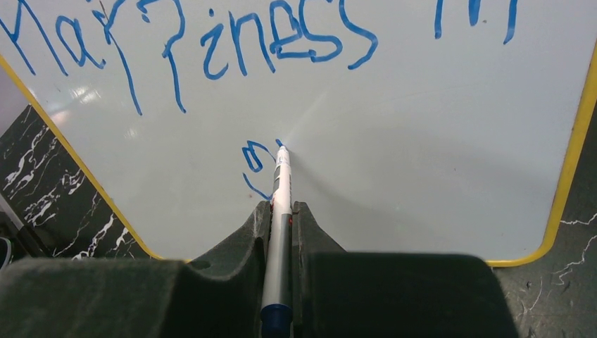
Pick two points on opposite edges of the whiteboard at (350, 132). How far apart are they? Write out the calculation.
Actual size ≈ 33.4 cm
Opposite edges: (59, 132), (570, 132)
Apparent size = 570 − 59 = 511 px
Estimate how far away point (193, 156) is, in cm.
22.1
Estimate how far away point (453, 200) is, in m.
0.194
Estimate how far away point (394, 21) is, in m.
0.144
